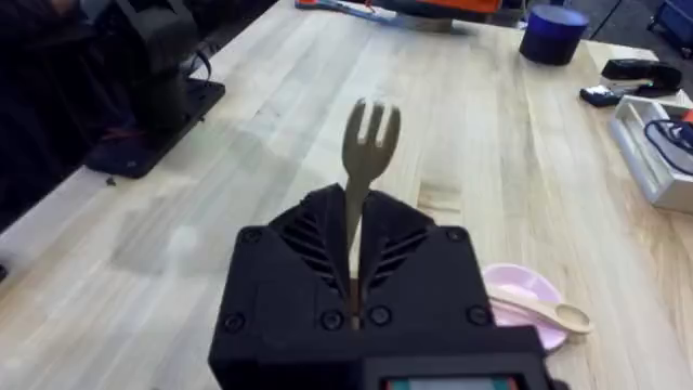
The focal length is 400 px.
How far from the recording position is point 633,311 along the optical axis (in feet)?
1.105

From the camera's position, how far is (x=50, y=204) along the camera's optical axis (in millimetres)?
386

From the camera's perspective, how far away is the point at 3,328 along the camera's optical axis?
0.946ft

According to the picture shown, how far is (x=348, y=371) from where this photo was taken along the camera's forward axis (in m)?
0.104

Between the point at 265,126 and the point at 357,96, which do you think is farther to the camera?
the point at 357,96

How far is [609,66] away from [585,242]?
32.8 cm

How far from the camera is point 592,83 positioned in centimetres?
68.4

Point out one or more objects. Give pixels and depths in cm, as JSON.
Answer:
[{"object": "fork", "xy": [367, 163], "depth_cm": 19.2}]

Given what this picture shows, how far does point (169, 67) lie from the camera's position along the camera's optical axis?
16.22 inches

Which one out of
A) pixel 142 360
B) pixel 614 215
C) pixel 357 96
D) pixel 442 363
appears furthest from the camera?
pixel 357 96

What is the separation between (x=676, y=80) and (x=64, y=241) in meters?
0.829

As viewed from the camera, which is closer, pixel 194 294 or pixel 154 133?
pixel 194 294

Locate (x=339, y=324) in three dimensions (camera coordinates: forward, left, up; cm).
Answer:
(11.9, 0.4, -4.0)

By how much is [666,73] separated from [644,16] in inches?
87.05

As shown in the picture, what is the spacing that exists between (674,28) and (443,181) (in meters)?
2.269

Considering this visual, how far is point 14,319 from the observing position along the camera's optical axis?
0.966 feet

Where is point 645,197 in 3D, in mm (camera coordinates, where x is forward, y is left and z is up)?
(455, -339, -10)

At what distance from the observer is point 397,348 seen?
10.5cm
